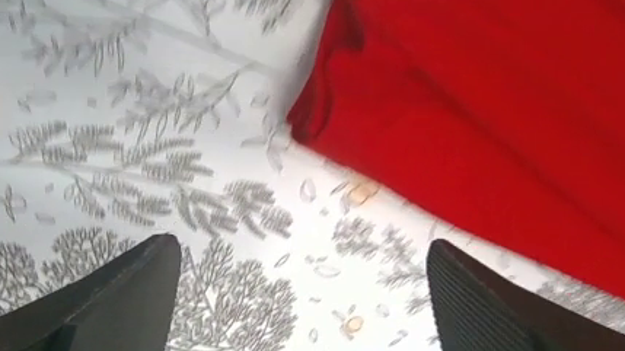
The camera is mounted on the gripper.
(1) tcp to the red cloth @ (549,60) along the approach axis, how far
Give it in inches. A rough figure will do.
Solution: Around 4 inches to go.
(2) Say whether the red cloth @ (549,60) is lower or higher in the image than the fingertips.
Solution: The red cloth @ (549,60) is higher in the image.
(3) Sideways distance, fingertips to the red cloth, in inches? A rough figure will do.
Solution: About 4 inches to the right, I think.
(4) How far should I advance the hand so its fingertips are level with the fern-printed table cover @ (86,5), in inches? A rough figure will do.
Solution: About 3 inches, forward only.
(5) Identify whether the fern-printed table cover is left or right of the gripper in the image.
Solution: That's left.
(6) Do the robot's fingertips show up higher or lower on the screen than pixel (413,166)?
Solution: The robot's fingertips are lower in the photo.
